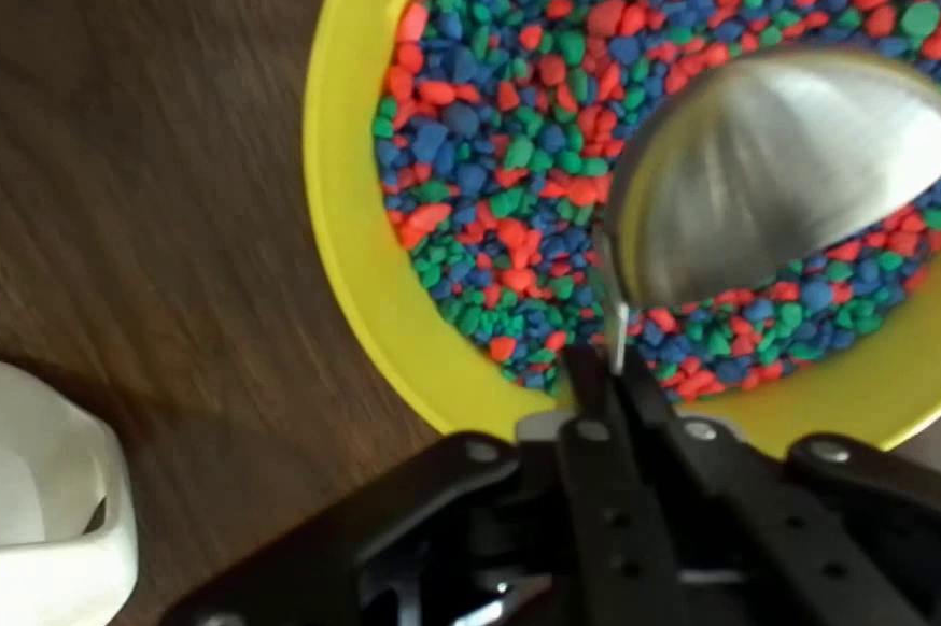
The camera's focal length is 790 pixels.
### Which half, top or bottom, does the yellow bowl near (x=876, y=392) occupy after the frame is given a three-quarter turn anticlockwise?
bottom

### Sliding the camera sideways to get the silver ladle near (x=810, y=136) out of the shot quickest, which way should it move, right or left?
left

